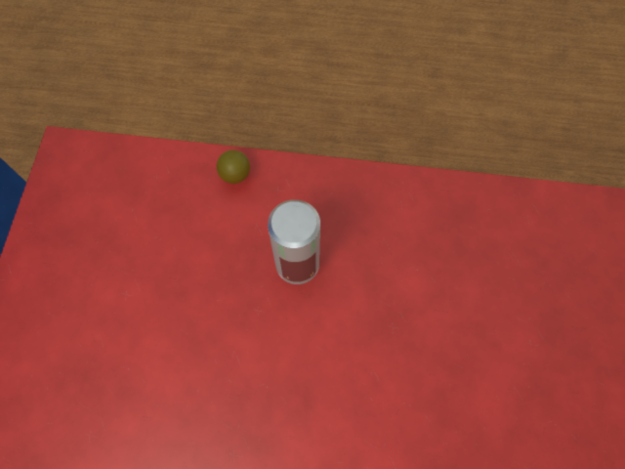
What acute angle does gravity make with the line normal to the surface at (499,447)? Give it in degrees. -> Approx. 0 deg
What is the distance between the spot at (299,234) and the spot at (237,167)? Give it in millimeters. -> Approx. 178 mm
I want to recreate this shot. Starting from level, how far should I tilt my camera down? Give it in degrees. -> Approx. 68 deg
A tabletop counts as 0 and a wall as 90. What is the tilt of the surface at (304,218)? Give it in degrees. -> Approx. 0 deg
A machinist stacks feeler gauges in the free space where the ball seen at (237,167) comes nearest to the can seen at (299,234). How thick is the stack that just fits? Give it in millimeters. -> Approx. 101 mm
